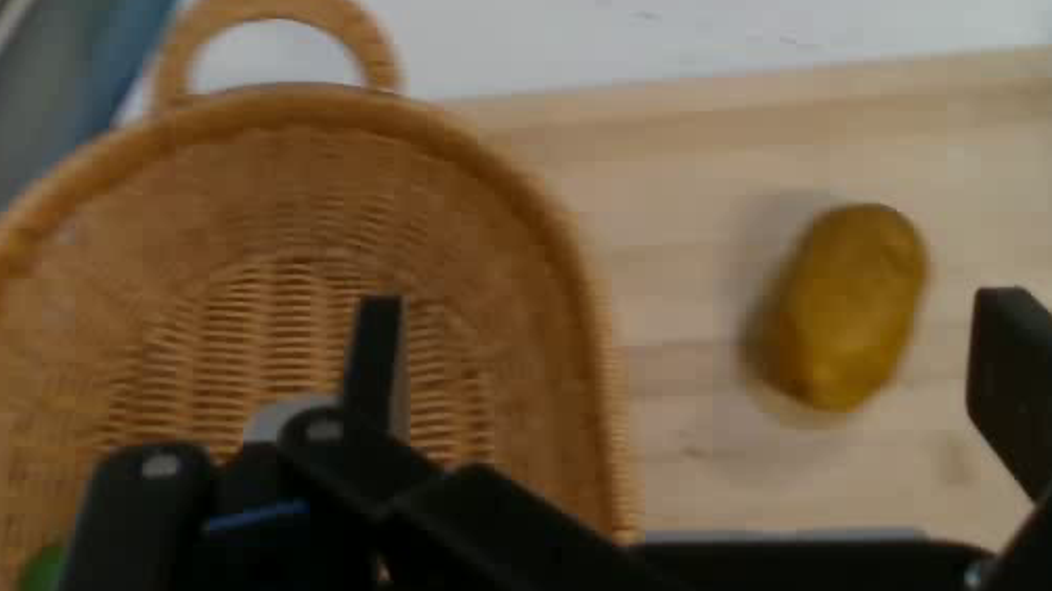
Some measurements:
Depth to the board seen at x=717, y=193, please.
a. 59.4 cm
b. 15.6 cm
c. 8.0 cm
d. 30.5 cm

a

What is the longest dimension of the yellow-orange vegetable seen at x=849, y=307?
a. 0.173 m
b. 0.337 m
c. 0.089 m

c

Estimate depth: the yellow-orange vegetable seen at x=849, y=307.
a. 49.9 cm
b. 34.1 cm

a

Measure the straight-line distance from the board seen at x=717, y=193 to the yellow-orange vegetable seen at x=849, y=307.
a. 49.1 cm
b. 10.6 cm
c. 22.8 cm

b

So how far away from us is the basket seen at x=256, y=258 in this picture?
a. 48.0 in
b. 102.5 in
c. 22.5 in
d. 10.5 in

c

